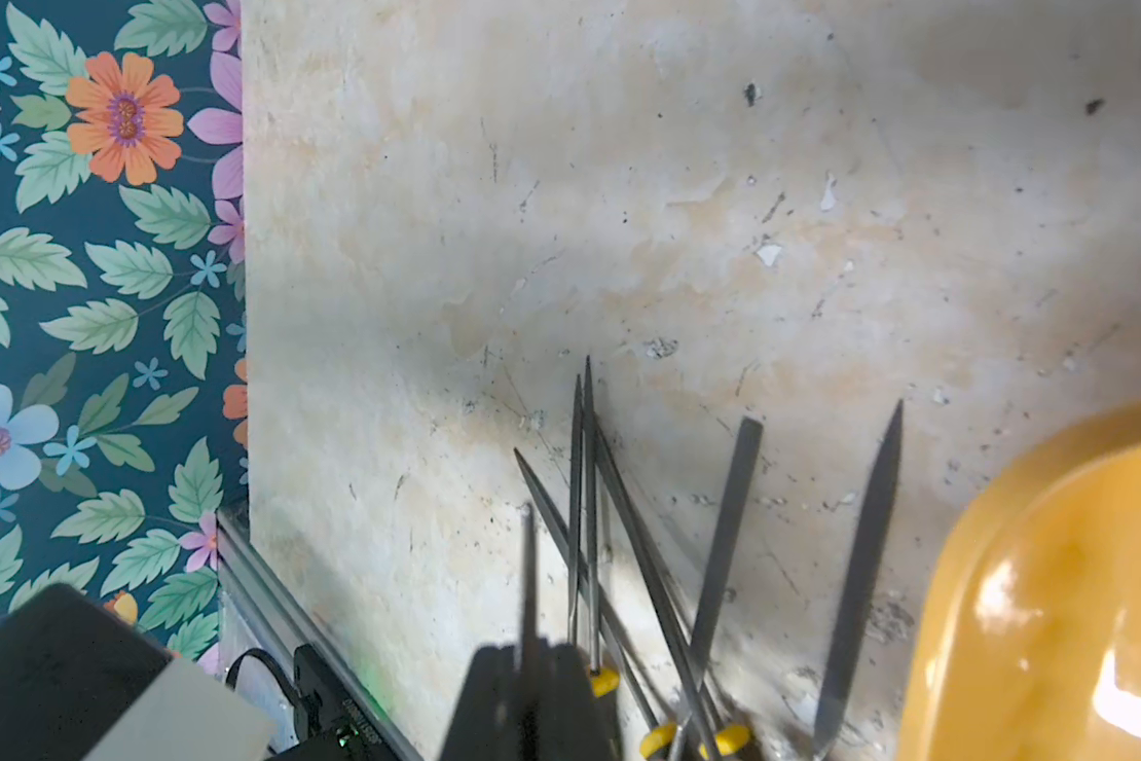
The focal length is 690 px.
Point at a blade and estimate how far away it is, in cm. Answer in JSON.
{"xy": [876, 512], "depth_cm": 19.3}
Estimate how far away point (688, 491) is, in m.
0.24
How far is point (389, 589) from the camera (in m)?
0.41
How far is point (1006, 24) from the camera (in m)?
0.16
